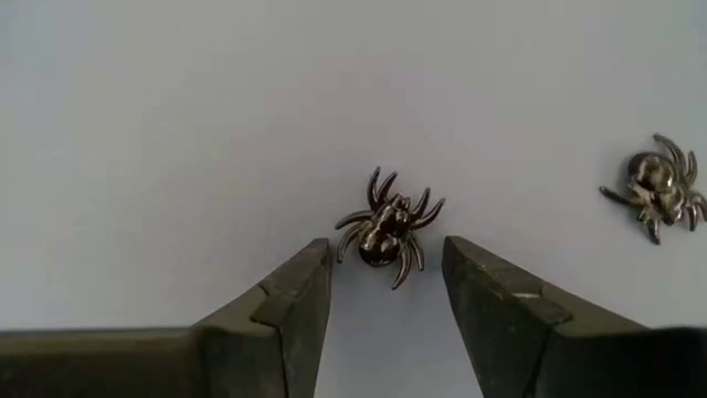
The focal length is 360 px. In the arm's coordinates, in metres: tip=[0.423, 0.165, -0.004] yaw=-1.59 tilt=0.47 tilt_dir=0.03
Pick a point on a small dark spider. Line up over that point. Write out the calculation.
Small dark spider: pixel (386, 231)
Where the gripper would land: (387, 259)
Error right in the picture ≈ -0.001 m
Error up in the picture ≈ 0.008 m
Picture right, in the arm's axes = (cos(yaw), sin(yaw)) = (cos(-1.59), sin(-1.59)) = (-0.019, -1.000)
Picture up, in the arm's axes = (-sin(yaw), cos(yaw)) = (1.000, -0.019)
Move = error right * picture right + error up * picture up = -0.001 * (-0.019, -1.000) + 0.008 * (1.000, -0.019) = (0.008, 0.001) m
Target = tip + move = (0.423, 0.165) + (0.008, 0.001) = (0.431, 0.166) m
Length of the move = sqrt(0.008^2 + 0.001^2) = 0.008 m
Already lined up (within 0.02 m)? 0.008 < 0.02, so yes
